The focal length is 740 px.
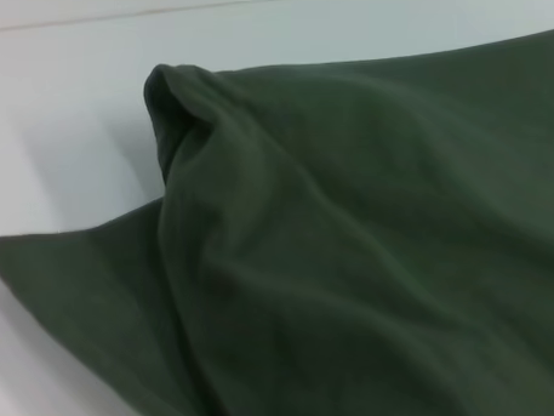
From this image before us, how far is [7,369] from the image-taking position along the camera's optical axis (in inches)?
8.74

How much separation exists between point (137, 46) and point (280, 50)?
0.071m

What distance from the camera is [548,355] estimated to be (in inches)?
10.21

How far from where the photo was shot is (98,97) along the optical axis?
0.316 metres

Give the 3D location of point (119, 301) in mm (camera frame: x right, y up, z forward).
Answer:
(-53, -31, 247)

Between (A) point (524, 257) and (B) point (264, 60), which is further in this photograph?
(B) point (264, 60)

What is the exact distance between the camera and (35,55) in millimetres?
326

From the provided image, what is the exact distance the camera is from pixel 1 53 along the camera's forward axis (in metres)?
0.322

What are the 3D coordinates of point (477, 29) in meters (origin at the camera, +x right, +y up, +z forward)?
(0.114, 0.102, 0.424)

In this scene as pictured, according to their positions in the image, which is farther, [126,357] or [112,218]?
[112,218]

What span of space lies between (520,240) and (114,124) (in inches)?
6.68

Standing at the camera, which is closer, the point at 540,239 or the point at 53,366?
the point at 53,366

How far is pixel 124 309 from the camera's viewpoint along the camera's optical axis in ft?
0.805

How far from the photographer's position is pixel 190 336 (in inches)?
9.42

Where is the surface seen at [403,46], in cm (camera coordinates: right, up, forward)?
(6.7, 8.6, 39.5)

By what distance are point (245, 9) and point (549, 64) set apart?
16.8 centimetres

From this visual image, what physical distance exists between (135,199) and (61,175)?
1.15 inches

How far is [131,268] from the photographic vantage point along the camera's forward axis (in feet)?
0.841

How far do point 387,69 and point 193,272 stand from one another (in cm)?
16.7

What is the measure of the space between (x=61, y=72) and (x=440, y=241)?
0.176 m

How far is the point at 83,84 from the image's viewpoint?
319mm

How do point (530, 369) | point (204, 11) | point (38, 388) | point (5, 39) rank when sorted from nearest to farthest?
point (38, 388) → point (530, 369) → point (5, 39) → point (204, 11)

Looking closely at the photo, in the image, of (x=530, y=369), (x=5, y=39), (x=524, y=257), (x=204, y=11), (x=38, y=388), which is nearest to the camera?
(x=38, y=388)
